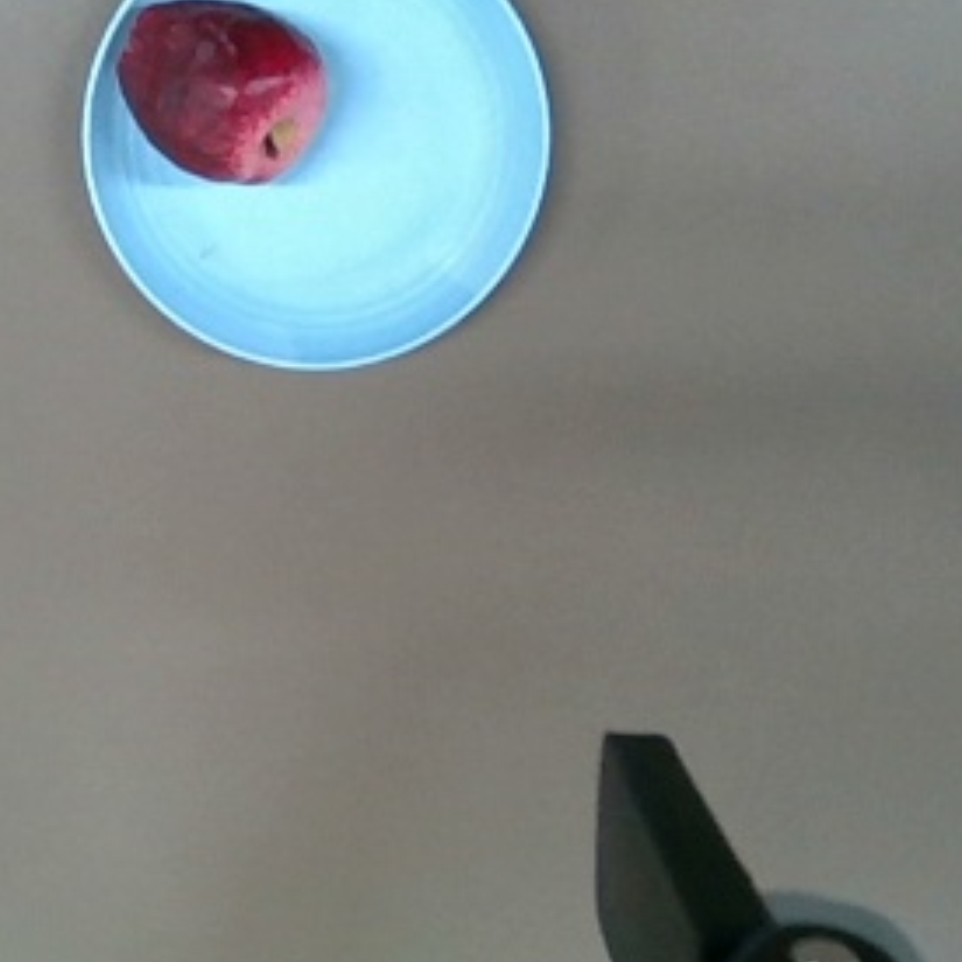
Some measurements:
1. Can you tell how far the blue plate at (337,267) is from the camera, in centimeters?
60.5 centimeters
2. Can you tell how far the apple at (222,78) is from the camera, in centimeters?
52.2 centimeters
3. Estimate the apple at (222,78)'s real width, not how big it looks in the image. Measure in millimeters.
83 millimeters
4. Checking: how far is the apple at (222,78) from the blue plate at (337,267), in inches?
4.7 inches
